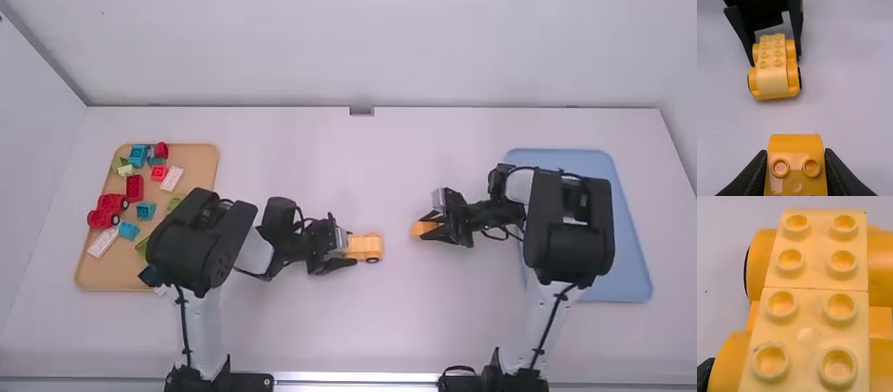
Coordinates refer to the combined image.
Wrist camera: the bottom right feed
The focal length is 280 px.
Operator: Does the gap between the lens and the car at <811, 336> exceed 10 cm?
Robot: No.
Operator: Does the gap between the lens and the surface at <772, 266> exceed 6 cm?
Robot: Yes.
Operator: Does the gap between the lens and the surface at <864, 286> exceed 5 cm?
Robot: Yes.
Operator: Does the gap between the lens and the surface at <752, 342> exceed 20 cm?
Robot: No.
Operator: Does the gap between the lens and the surface at <812, 254> exceed 4 cm?
Robot: Yes.
Operator: Does the gap between the lens and the surface at <746, 382> exceed 9.9 cm?
Robot: No.
Operator: Give the 3D distance separating the surface at <828, 212> and the car at <811, 336>. Use a full sentence.
Robot: The actual distance between the surface at <828, 212> and the car at <811, 336> is close to 4.9 cm.
